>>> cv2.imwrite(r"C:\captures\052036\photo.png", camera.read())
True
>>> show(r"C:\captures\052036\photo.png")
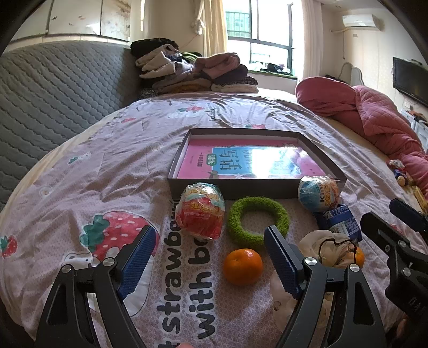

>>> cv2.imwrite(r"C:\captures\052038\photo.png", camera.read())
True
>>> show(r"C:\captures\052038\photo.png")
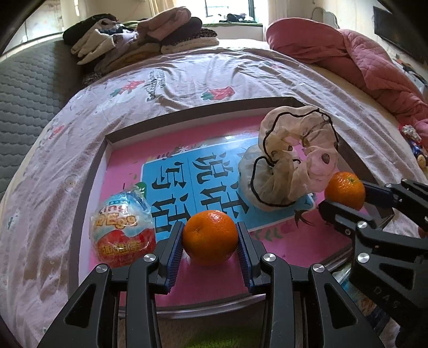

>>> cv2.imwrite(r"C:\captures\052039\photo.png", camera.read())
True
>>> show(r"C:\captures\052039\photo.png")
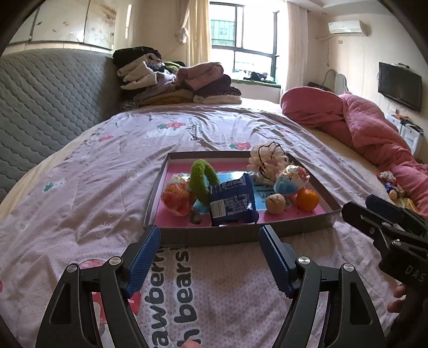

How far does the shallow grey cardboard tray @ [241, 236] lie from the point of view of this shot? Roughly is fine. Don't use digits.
Twenty centimetres

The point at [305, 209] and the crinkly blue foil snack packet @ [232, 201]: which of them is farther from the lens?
The point at [305, 209]

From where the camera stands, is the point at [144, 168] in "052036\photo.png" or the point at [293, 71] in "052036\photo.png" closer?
The point at [144, 168] in "052036\photo.png"

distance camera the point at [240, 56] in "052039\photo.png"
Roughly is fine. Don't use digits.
Two hundred sixty-five centimetres

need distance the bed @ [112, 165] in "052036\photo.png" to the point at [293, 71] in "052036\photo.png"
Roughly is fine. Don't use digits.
Three hundred seventy-two centimetres

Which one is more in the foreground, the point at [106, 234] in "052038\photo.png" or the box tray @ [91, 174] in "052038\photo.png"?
The point at [106, 234] in "052038\photo.png"

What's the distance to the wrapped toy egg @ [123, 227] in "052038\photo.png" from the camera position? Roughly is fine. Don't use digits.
Nine centimetres

